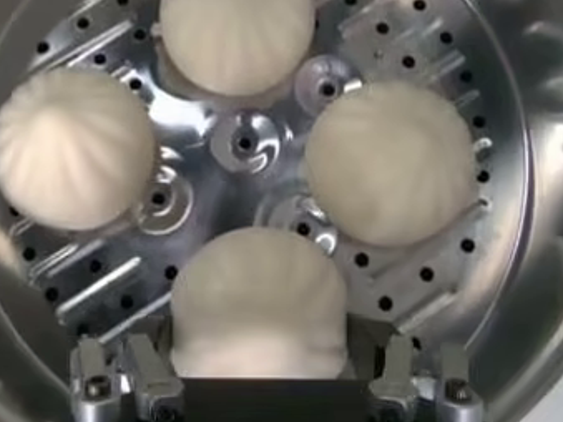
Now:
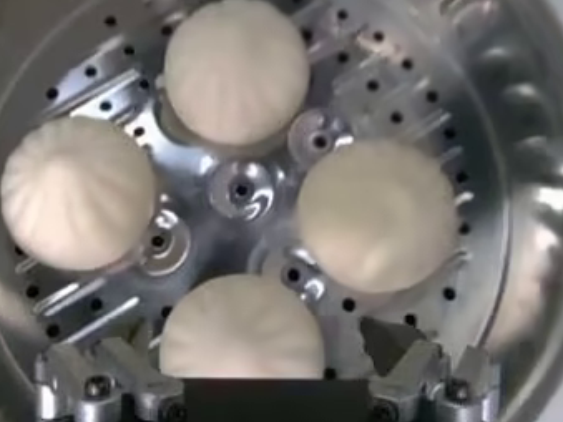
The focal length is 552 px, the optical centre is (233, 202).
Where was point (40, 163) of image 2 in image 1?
[30, 114]
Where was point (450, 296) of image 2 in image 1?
[469, 248]
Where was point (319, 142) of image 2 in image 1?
[327, 88]
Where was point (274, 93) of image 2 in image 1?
[278, 38]
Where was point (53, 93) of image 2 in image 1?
[44, 47]
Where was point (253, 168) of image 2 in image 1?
[257, 119]
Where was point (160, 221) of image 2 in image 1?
[159, 177]
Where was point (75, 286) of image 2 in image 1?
[72, 248]
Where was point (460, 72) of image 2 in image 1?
[477, 11]
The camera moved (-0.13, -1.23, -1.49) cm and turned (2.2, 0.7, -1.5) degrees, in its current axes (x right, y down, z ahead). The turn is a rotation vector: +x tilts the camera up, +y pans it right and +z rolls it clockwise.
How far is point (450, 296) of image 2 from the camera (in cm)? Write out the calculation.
Match in image 1: (469, 248)
Lens distortion: small
With the camera's turn undone = (469, 248) rotated by (-2.2, -0.7, 1.5) degrees = (460, 275)
Parallax in y = 275 - 296 = -21 px
Pixels from centre = 275 - 202 = 73 px
Depth = (focal length × move down - pixels from centre × move ahead) / parallax = (552 × (-1.23) - 73 × (-1.49)) / (-21) = (-678.96 - (-108.77)) / (-21) = -570.19 / (-21) = 27.2 cm
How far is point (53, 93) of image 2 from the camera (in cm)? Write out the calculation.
Match in image 1: (44, 47)
Lens distortion: small
With the camera's turn undone = (44, 47) rotated by (-2.2, -0.7, 1.5) degrees = (42, 64)
Parallax in y = 64 - 93 = -29 px
Pixels from centre = 64 - 202 = -138 px
Depth = (focal length × move down - pixels from centre × move ahead) / parallax = (552 × (-1.23) - (-138) × (-1.49)) / (-29) = (-678.96 - 205.62) / (-29) = -884.58 / (-29) = 30.5 cm
